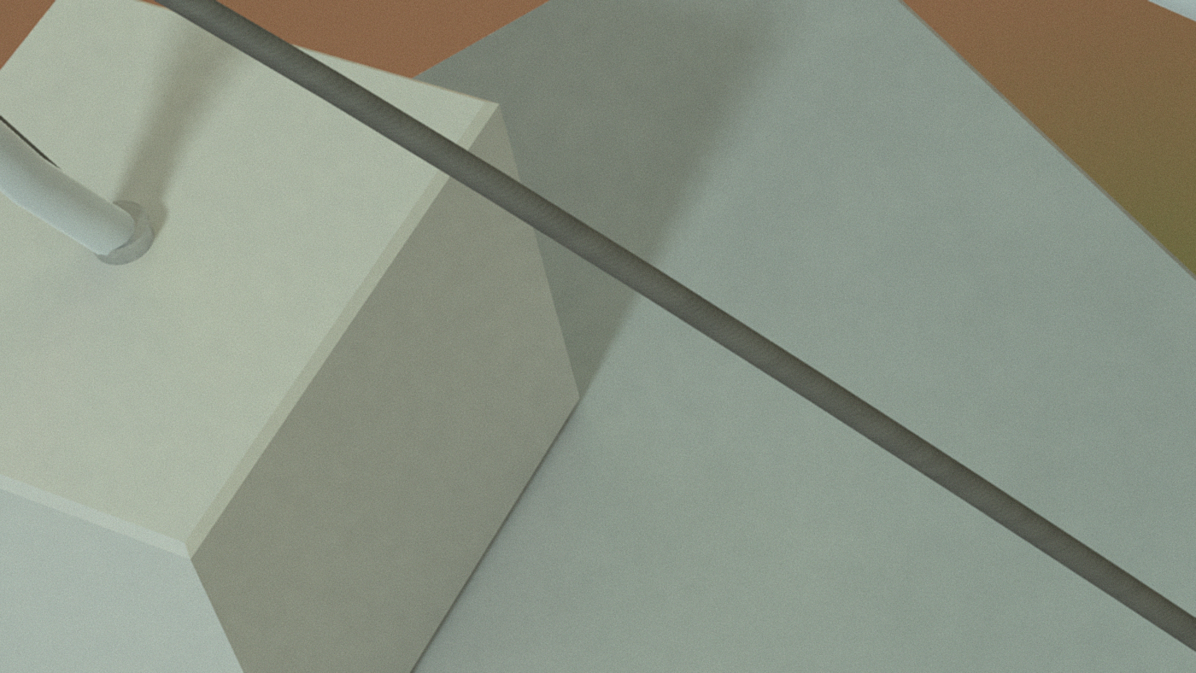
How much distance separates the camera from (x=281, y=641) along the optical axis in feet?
2.102

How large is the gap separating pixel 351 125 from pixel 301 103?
1.4 cm

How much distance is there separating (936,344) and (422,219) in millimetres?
152

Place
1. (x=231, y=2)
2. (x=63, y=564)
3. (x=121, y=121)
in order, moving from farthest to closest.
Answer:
1. (x=231, y=2)
2. (x=121, y=121)
3. (x=63, y=564)

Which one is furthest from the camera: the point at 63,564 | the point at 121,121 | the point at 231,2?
the point at 231,2

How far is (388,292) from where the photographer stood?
63.9 centimetres

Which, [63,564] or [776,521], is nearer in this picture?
[63,564]

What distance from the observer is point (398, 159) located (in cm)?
65.1

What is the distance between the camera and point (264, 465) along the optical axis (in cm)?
61.3

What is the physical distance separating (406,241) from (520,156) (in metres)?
0.159

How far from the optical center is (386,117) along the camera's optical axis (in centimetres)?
47.1

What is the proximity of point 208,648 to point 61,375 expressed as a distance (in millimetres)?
63

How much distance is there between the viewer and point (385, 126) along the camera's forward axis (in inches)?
18.54

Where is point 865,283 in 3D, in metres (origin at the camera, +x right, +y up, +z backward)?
(0.065, 0.013, -0.751)

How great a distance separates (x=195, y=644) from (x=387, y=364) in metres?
0.071

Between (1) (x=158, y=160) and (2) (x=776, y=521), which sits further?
(2) (x=776, y=521)

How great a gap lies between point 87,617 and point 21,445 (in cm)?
4.8

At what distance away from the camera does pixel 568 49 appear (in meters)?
0.816

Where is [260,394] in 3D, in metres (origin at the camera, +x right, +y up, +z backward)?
(-0.068, -0.012, -0.618)

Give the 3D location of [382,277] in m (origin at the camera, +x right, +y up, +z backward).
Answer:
(-0.044, 0.012, -0.635)

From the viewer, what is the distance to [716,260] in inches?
30.04

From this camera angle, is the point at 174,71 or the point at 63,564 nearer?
the point at 63,564

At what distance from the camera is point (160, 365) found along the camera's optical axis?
62.7 cm
